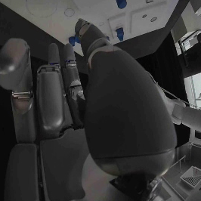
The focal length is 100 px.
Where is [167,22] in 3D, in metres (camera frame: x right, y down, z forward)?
(0.272, -0.225, 0.300)

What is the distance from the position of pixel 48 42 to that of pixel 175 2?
15.85 inches

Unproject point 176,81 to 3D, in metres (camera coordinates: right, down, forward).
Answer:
(1.119, -0.160, 1.268)

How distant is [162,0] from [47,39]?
333 millimetres

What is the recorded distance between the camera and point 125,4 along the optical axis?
0.12 meters

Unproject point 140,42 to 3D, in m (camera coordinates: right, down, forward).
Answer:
(0.203, -0.215, 0.439)

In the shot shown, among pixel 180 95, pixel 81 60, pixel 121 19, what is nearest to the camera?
pixel 121 19

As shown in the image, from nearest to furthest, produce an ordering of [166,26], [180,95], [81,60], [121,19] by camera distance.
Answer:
[121,19] → [166,26] → [81,60] → [180,95]

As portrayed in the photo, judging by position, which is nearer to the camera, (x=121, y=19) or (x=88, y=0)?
(x=88, y=0)

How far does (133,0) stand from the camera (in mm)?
175

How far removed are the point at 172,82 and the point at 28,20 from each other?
5.446ft

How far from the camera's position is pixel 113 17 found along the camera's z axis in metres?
0.22

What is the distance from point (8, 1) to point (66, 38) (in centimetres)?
17.5

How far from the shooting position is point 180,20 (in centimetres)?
99.3

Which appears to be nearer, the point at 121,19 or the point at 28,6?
the point at 28,6

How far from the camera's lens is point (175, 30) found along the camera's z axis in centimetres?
113.9

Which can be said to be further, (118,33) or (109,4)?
(118,33)

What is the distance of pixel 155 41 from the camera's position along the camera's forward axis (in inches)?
18.88

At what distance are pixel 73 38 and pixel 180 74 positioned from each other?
161.4cm

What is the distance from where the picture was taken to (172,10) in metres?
0.23

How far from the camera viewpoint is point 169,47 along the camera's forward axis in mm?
1232

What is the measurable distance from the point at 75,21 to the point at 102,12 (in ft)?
0.23

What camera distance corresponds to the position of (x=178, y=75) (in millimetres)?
1249
